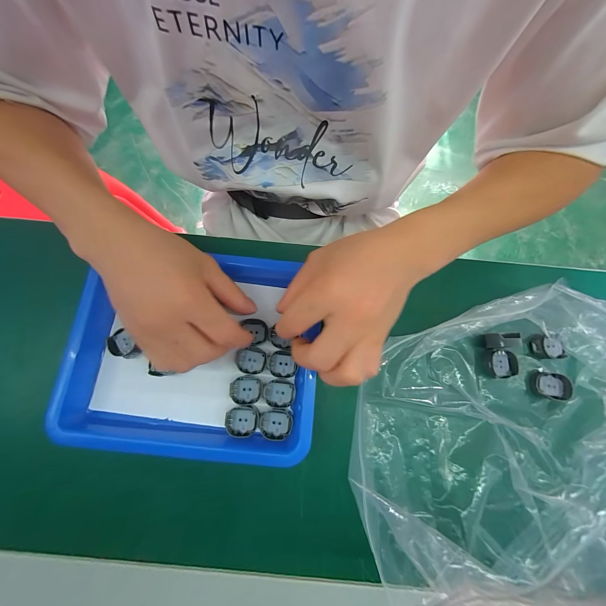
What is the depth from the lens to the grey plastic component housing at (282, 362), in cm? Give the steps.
Edges: (268, 365), (297, 365)
Physical size parallel to the image plane ≈ 2.7 cm
Size in pixels = 297 - 268 = 29 px
Focal length ≈ 260 px
Distance from the camera = focal length * physical size / size in pixels = 260 * 2.7 / 29 = 24.2 cm
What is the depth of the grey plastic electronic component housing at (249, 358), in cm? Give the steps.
Edges: (235, 360), (266, 360)
Physical size parallel to the image plane ≈ 2.9 cm
Size in pixels = 266 - 235 = 31 px
Distance from the camera = focal length * physical size / size in pixels = 260 * 2.9 / 31 = 24.3 cm
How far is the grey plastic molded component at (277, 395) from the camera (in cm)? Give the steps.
Edges: (262, 393), (295, 393)
Physical size parallel to the image plane ≈ 2.9 cm
Size in pixels = 295 - 262 = 33 px
Distance from the camera = focal length * physical size / size in pixels = 260 * 2.9 / 33 = 22.8 cm
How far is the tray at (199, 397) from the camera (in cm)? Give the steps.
Edges: (53, 387), (315, 387)
Physical size parallel to the image plane ≈ 24.2 cm
Size in pixels = 315 - 53 = 262 px
Distance from the camera = focal length * physical size / size in pixels = 260 * 24.2 / 262 = 24.0 cm
